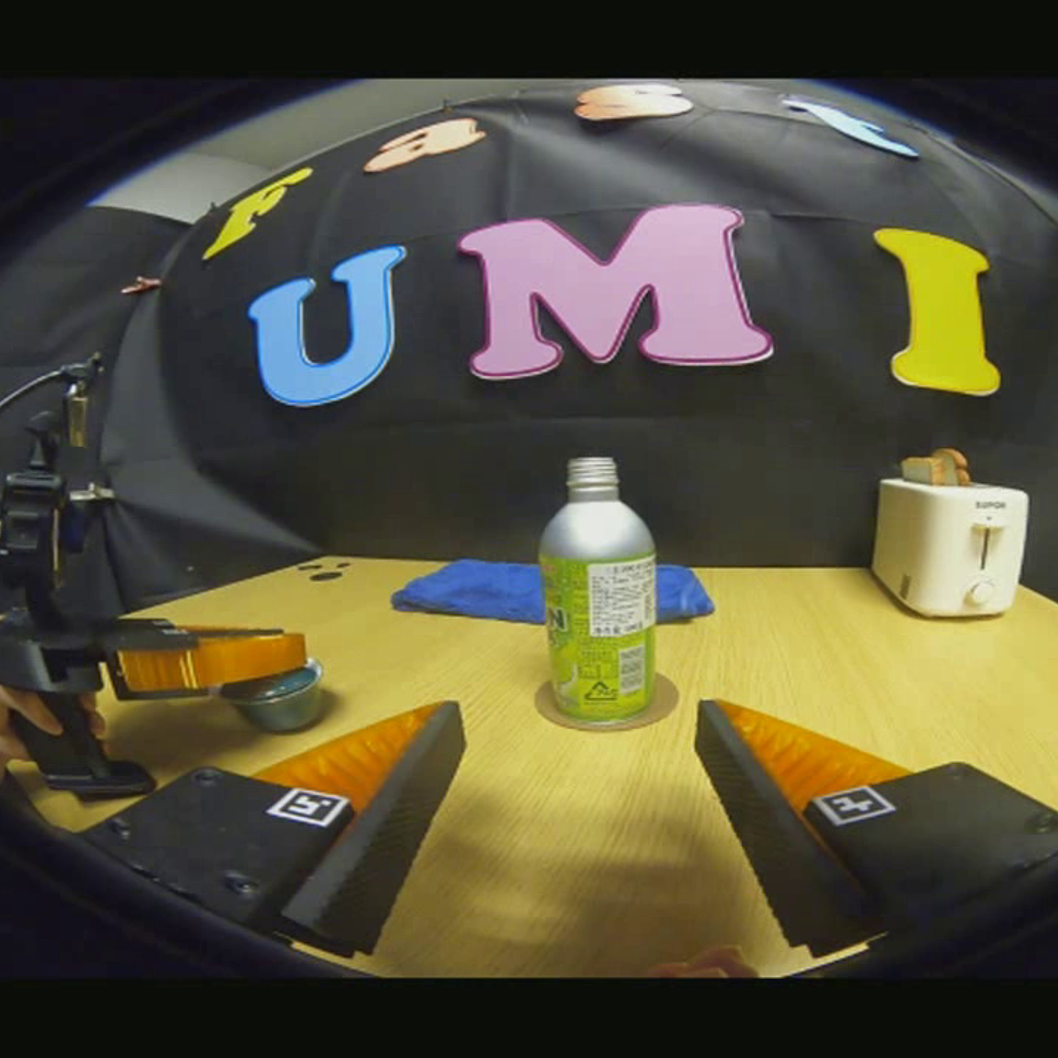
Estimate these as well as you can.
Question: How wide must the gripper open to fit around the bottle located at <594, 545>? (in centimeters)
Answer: About 5.9 centimeters.

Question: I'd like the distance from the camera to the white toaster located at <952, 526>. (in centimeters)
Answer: About 32.3 centimeters.

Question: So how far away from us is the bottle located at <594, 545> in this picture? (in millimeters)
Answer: About 238 millimeters.

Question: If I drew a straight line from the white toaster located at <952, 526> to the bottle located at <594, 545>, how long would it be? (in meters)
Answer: About 0.338 meters.

